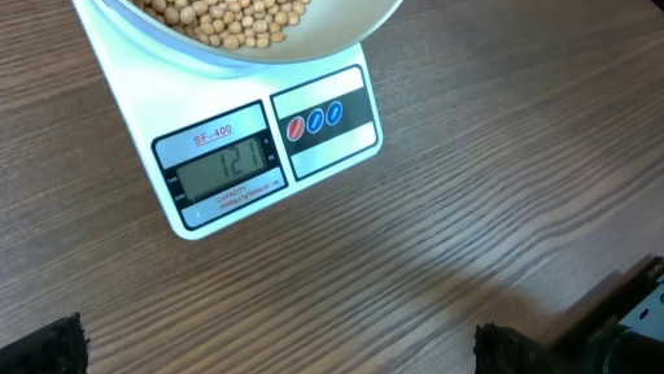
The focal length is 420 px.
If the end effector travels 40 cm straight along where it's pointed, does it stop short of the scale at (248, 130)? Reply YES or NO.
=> NO
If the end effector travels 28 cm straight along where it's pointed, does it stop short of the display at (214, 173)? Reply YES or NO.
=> NO
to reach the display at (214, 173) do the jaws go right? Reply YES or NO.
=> NO
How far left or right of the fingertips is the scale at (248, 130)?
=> left: 2.5 cm
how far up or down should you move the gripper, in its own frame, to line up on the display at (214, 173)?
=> down: 2.3 cm
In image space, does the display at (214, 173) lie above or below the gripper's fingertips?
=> above
